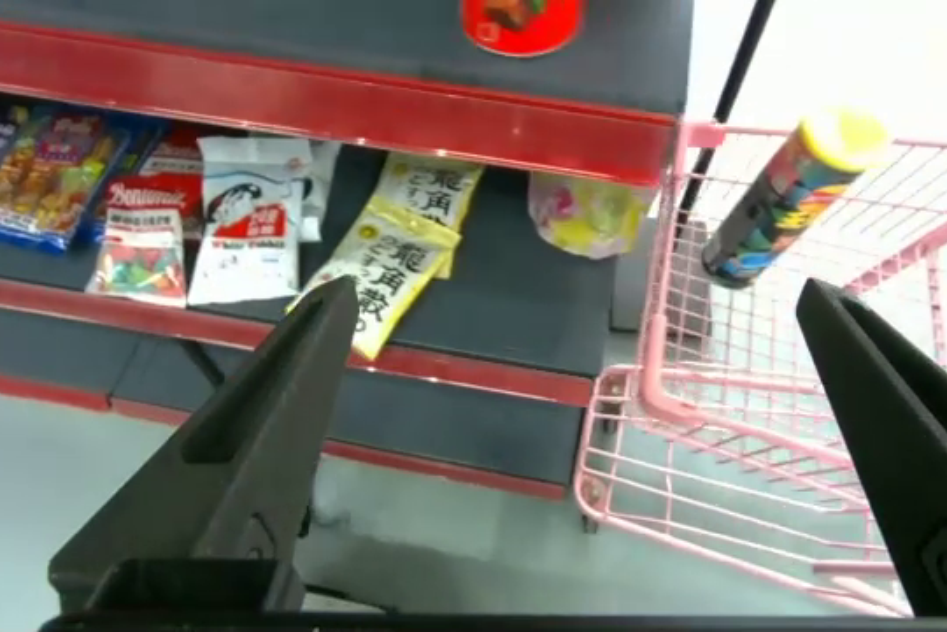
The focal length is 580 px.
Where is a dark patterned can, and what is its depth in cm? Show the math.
Pixel: (770, 193)
Edges: (765, 167), (813, 221)
Apparent size = sqrt((813 - 765)**2 + (221 - 167)**2) = 72 px
Physical size ~ 6.4 cm
Depth = focal length * physical size / apparent size = 580 * 6.4 / 72 = 51.6 cm
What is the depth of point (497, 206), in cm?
75.3
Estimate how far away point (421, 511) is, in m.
1.075
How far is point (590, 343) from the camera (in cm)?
68.2
